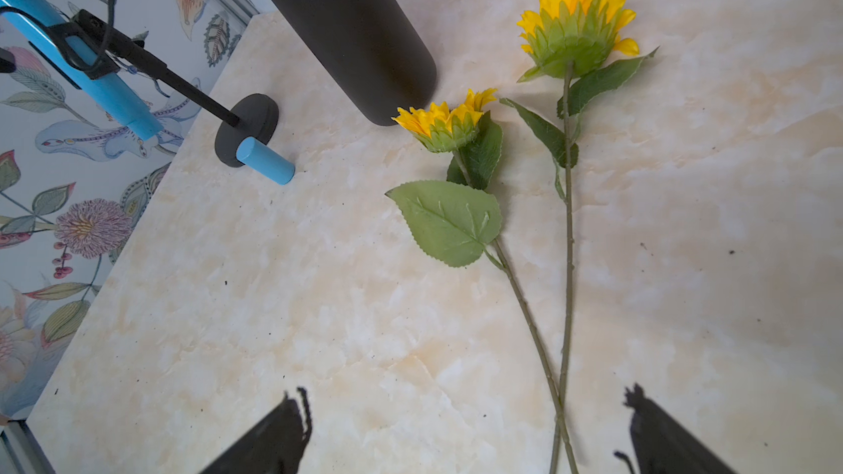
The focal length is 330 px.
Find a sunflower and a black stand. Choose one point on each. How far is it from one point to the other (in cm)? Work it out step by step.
Sunflower: at (574, 28), depth ≈ 25.6 cm
Black stand: at (252, 118), depth ≈ 48.1 cm
Gap across the image ≈ 39.1 cm
Depth gap = 48.1 - 25.6 = 22.5 cm
Total distance = √(gap across the image² + depth gap²) = √(39.1² + 22.5²) = 45.1 cm
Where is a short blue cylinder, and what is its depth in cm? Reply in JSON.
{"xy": [255, 153], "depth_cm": 38.2}
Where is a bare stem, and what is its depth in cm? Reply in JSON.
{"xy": [567, 140], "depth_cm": 26.6}
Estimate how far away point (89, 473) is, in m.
0.385
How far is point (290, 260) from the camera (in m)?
0.375
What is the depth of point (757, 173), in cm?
22.3
